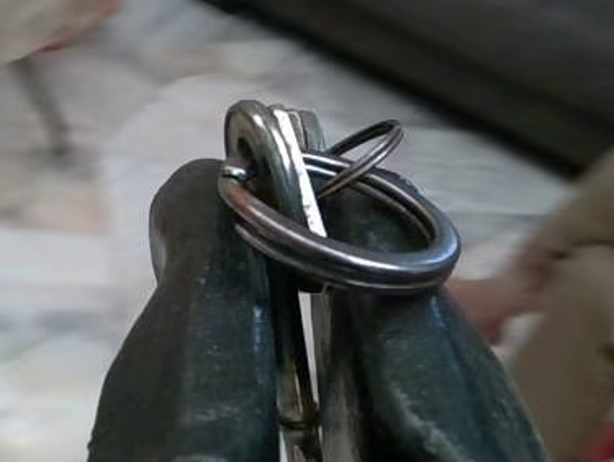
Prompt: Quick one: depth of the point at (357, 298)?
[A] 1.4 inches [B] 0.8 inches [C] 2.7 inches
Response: [C]

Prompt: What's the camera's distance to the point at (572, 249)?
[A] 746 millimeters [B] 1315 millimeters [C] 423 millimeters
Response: [A]

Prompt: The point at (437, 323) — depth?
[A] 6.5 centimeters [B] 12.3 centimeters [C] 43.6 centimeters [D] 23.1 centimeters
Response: [A]

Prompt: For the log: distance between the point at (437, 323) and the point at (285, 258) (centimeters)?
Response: 1.6 centimeters

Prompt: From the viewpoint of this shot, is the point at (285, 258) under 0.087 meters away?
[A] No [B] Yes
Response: [B]

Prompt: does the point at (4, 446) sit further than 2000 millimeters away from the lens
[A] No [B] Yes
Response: [A]

